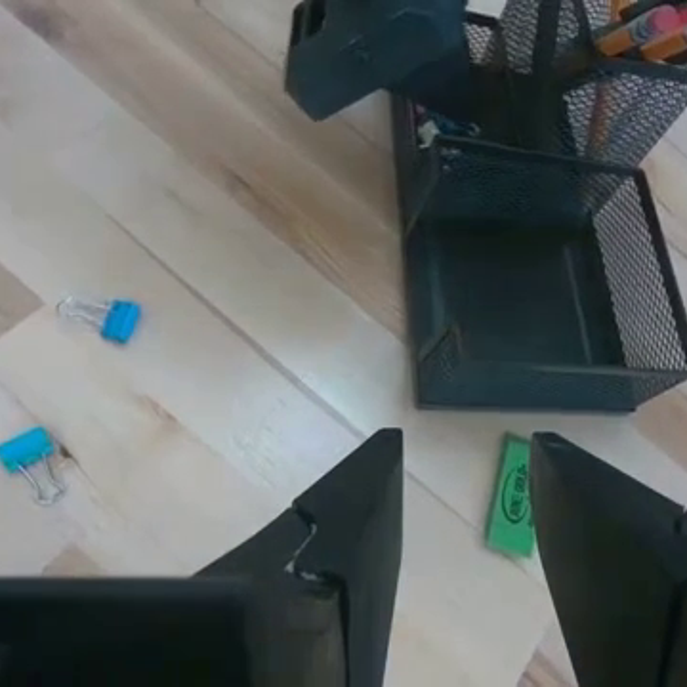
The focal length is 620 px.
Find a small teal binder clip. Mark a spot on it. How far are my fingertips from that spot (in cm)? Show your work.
Where the fingertips would meet: pixel (470, 452), depth ≈ 10.9 cm
Small teal binder clip: pixel (29, 449), depth ≈ 20.9 cm
Ahead = object depth - fingertip depth = 20.9 - 10.9 = 10.0 cm
Right of the fingertips ≈ -14.0 cm
Down from the fingertips ≈ 1.6 cm
Distance = sqrt(ahead^2 + right^2 + down^2) = sqrt(10.0^2 + (-14.0)^2 + 1.6^2) = 17.3 cm
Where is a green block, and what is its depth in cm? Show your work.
Location: (512, 531)
Edge pixels: (510, 436), (510, 554)
Size in pixels = 554 - 436 = 118 px
Actual size ≈ 4.8 cm
Distance from the camera = focal length * actual size / size in pixels = 620 * 4.8 / 118 = 25.2 cm
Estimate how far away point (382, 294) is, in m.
0.279
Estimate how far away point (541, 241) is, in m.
0.316
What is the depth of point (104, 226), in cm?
25.5
